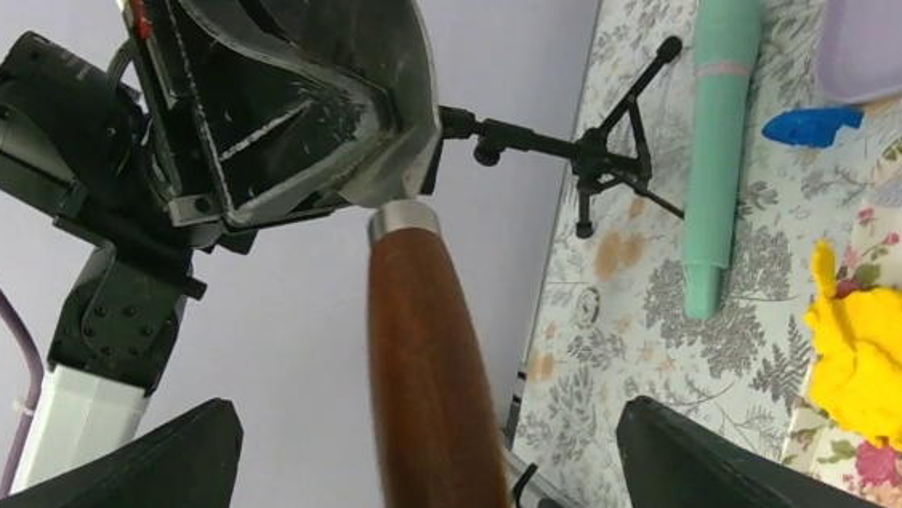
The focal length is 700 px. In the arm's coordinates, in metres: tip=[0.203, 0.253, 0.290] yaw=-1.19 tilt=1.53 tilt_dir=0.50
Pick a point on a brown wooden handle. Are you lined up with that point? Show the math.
Brown wooden handle: at (442, 471)
Where the gripper would land if lowered straight down: right of the picture
Offset right in the picture ≈ 0.019 m (measured in the arm's xy plane; from this camera angle, the point appears left of the landing spot)
Offset up in the picture ≈ -0.020 m
Picture right, in the arm's axes = (cos(yaw), sin(yaw)) = (cos(-1.19), sin(-1.19)) = (0.372, -0.928)
Picture up, in the arm's axes = (-sin(yaw), cos(yaw)) = (0.928, 0.372)
Move = offset right · picture right + offset up · picture up = 0.019 · (0.372, -0.928) + (-0.020) · (0.928, 0.372) = (-0.011, -0.025) m
New position = tip + move = (0.203, 0.253) + (-0.011, -0.025) = (0.192, 0.228) m
Length of the move = √((-0.011)² + (-0.025)²) = 0.027 m
Lined up (within 0.02 m)? 0.027 ≥ 0.02, so no
